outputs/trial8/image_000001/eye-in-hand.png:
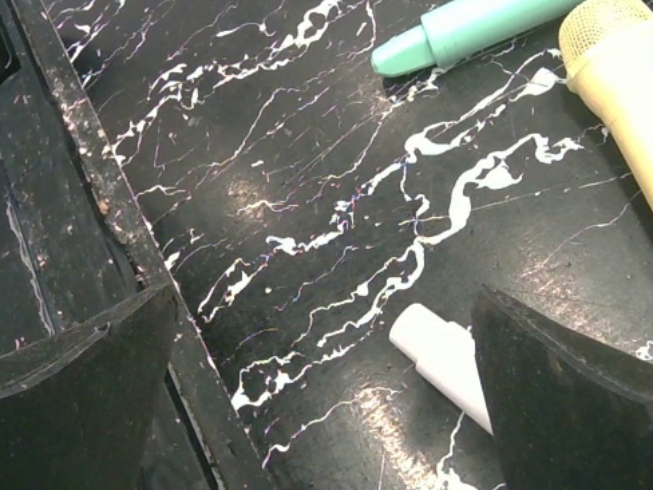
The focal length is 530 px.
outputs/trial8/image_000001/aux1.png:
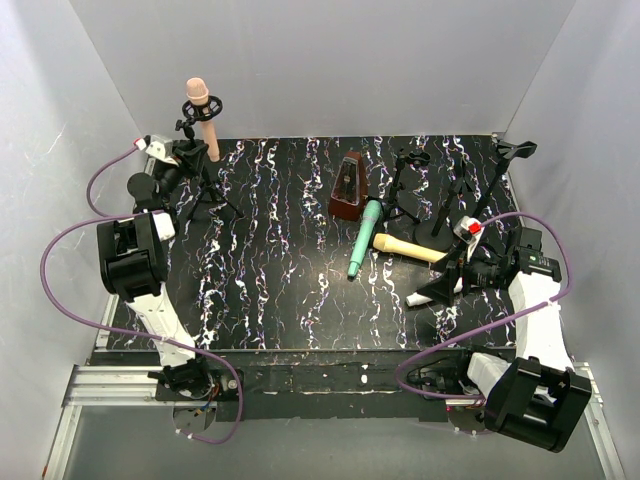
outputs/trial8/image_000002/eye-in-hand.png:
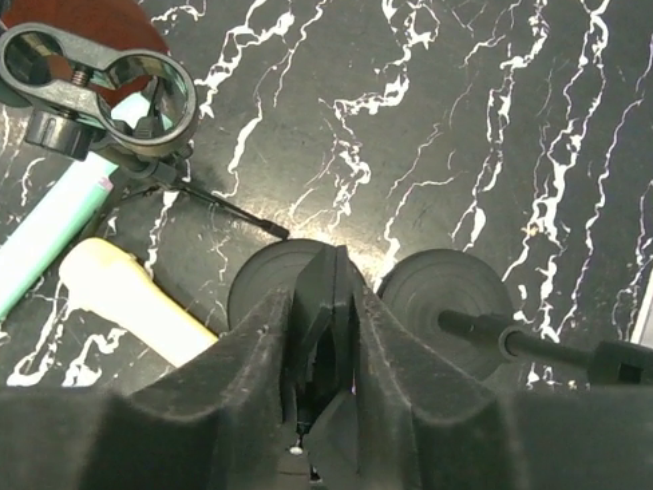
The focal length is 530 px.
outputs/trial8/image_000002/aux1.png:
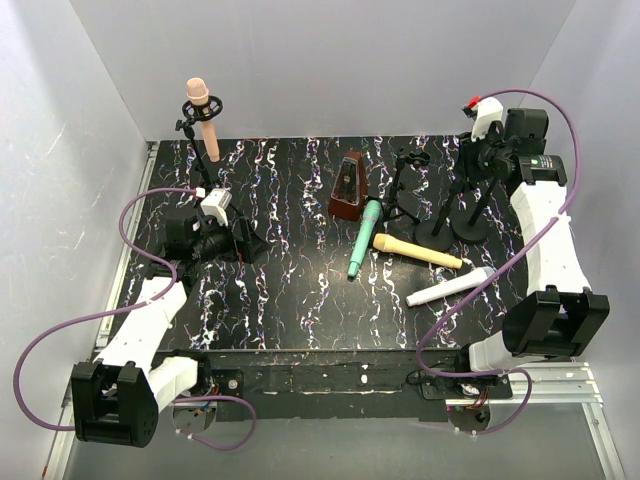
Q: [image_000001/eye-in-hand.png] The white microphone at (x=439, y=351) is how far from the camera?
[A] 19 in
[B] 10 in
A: [B]
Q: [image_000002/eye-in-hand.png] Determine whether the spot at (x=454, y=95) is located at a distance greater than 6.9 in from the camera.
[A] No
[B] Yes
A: [B]
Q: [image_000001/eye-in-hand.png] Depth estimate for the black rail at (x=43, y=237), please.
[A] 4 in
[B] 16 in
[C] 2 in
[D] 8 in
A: [B]
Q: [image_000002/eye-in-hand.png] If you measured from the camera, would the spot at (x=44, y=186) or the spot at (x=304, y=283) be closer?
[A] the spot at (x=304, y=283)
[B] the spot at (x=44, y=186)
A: [A]
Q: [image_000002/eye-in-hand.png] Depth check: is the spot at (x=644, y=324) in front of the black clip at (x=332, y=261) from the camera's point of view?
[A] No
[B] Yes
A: [A]
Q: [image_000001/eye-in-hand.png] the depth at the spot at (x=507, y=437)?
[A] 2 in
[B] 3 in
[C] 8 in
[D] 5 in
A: [D]
